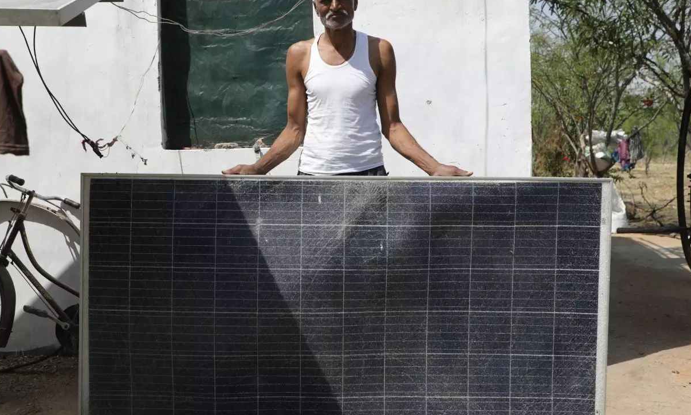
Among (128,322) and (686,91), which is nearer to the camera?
(128,322)

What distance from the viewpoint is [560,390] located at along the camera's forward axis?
3318mm

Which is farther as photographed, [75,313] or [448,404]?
[75,313]

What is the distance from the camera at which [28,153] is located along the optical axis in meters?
3.60

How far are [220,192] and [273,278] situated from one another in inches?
17.0

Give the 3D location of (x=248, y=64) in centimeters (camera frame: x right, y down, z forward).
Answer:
(-66, -96, 523)

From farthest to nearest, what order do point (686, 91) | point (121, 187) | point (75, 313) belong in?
point (686, 91) → point (75, 313) → point (121, 187)

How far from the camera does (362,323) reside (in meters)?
3.34

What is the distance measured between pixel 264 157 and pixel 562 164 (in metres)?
12.9

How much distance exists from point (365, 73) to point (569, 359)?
61.7 inches

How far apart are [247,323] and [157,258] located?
47 centimetres

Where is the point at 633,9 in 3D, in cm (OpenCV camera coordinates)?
(327, -224, 876)

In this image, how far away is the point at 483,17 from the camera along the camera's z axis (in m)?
4.91

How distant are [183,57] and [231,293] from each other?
2458mm

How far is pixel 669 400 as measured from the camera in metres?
4.45

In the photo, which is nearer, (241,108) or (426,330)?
(426,330)

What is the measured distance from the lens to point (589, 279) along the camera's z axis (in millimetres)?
3276

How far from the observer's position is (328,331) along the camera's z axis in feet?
11.0

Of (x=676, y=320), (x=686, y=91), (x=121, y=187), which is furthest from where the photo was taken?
(x=686, y=91)

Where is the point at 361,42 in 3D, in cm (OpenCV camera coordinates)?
(8, -78, 364)

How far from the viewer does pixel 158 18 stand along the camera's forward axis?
5.13 meters

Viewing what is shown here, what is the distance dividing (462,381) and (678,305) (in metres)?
4.38

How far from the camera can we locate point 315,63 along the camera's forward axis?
364cm
